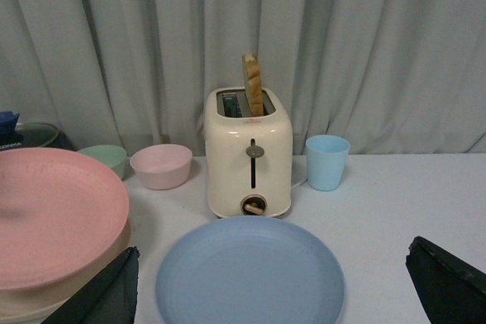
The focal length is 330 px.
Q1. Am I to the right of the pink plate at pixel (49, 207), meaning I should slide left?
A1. yes

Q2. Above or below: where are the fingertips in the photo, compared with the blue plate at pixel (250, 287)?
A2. above

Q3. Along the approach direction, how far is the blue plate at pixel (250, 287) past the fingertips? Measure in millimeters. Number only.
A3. 209

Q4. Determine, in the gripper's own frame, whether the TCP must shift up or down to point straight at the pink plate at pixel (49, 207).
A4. down

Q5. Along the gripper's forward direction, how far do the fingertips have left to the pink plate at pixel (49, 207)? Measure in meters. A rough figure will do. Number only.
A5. 0.29

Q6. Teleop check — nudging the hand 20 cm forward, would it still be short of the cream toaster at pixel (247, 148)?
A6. yes

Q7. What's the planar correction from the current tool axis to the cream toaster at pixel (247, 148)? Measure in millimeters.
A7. 11 right / 123 down

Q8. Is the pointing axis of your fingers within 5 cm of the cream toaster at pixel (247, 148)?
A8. no

